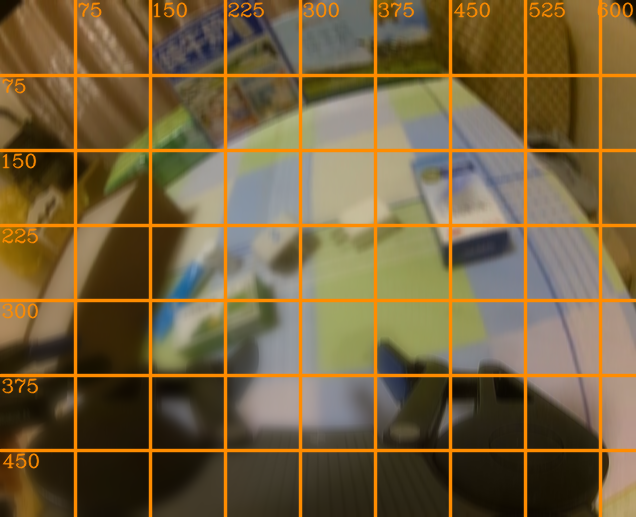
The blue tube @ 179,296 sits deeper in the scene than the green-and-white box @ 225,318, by seventy-eight millimetres.
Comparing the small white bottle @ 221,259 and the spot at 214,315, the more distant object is the small white bottle @ 221,259.
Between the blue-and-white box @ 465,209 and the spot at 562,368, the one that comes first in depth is the spot at 562,368.
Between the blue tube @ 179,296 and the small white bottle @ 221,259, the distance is eighty-seven millimetres.
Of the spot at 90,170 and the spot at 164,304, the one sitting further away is the spot at 90,170.
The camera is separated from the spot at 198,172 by five hundred sixty-eight millimetres.
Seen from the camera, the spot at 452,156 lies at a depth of two hundred eighty millimetres.
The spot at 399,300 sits two hundred sixty-six millimetres from the camera.
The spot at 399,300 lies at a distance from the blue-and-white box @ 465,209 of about one hundred four millimetres.
